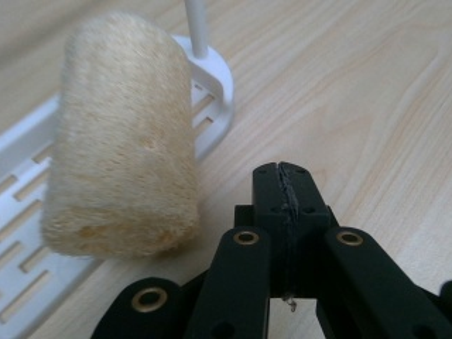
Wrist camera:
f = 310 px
Q: If I flick the tan loofah roll sideways toward whichever left-or-right border of the image is closest, does it go left or right?
A: Left.
Q: Would the tan loofah roll be on the right or left hand side of a person facing the camera head-on?
A: Right.
